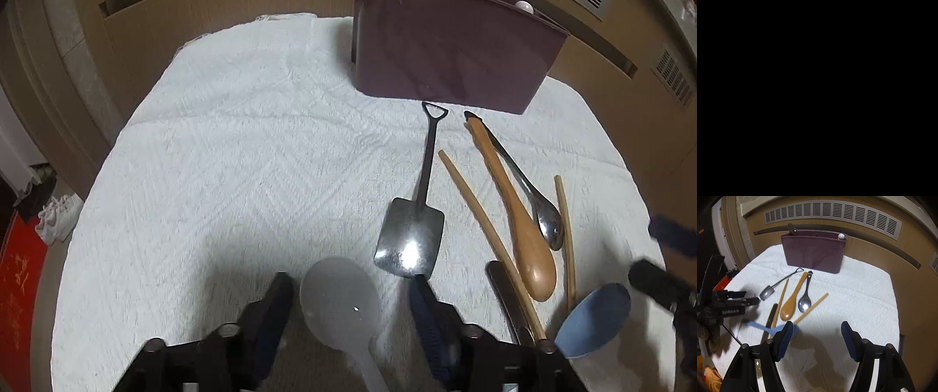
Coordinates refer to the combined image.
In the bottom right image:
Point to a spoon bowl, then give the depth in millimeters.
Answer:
[792,228], 239 millimeters

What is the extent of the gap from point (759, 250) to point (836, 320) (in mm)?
647

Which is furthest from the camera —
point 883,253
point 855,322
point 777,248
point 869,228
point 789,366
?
point 777,248

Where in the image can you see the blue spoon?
(777, 330)

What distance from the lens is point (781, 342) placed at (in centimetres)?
7.5

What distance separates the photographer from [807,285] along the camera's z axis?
237 millimetres

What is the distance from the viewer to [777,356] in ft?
0.199

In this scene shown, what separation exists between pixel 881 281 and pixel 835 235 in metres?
0.208

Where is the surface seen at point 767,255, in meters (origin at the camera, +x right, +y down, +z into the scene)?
(-0.229, -0.195, 0.351)

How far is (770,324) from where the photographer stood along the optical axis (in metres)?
0.175

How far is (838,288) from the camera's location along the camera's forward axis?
0.764 ft

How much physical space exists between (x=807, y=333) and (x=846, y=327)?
0.310 ft

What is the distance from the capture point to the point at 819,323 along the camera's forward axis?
0.592 feet

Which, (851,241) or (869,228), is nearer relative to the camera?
(869,228)

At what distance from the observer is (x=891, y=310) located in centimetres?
18.8

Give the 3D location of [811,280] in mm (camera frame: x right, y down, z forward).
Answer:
(-16, -47, 249)

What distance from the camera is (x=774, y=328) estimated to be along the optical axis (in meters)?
0.169

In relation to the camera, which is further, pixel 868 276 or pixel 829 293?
pixel 868 276

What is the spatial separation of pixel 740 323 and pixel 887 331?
36.1 centimetres
